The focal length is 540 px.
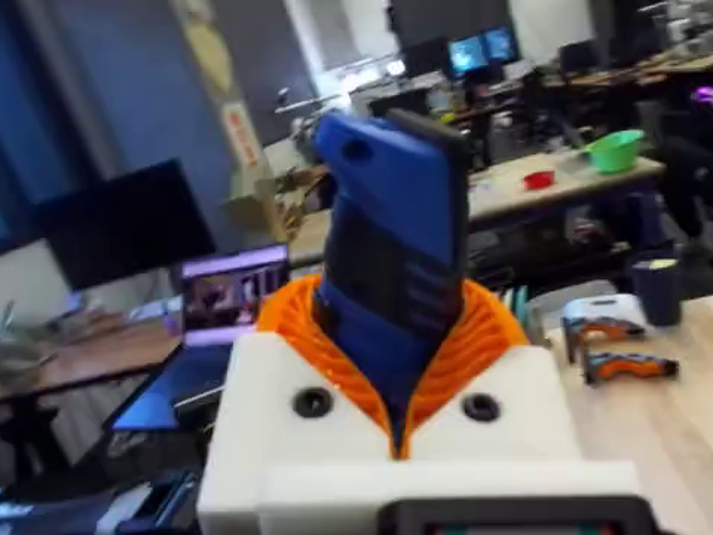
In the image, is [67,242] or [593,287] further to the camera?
[67,242]

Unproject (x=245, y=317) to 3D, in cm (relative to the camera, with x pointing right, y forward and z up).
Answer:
(-22.6, 113.5, -10.2)

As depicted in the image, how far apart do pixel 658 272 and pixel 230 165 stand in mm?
2927

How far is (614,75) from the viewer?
5.42m

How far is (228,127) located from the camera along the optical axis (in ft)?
10.51

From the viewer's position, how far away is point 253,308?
1124mm

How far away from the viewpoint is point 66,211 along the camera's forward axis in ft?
6.28

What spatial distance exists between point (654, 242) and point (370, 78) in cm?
396.8

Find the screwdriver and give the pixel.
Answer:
(389, 223)

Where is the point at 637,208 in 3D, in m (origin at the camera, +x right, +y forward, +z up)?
(1.204, 2.252, 0.251)

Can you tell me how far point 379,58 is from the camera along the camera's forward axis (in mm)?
5534

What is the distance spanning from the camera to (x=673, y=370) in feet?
2.29

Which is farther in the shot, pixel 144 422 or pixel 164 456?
pixel 164 456

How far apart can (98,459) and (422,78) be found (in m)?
4.49

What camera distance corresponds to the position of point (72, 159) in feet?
11.03

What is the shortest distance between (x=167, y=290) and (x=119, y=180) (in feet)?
1.81

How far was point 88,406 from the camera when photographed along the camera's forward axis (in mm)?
2666
